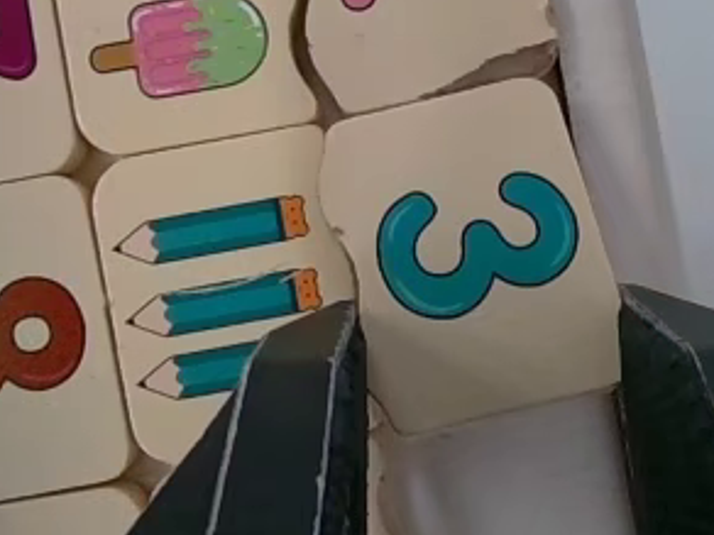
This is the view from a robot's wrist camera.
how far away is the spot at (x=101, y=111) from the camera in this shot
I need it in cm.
11.0 cm
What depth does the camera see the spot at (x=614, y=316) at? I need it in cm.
10.6 cm
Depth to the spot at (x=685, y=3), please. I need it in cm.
11.2 cm
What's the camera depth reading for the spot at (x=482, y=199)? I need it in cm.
10.7 cm
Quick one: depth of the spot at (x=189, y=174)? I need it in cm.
10.9 cm
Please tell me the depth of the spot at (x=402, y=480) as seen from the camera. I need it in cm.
10.9 cm
